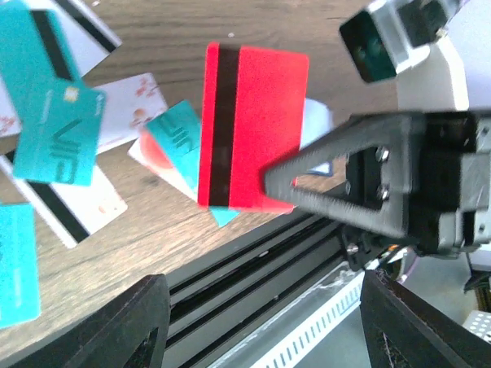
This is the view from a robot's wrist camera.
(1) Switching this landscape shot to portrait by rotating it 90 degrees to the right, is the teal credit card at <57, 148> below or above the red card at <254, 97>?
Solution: above
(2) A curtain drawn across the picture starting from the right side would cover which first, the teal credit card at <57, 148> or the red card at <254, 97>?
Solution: the red card
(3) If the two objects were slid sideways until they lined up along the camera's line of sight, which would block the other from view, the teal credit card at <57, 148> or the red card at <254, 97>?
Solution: the red card
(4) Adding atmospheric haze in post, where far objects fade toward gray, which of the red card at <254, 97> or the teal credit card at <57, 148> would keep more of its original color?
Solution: the red card
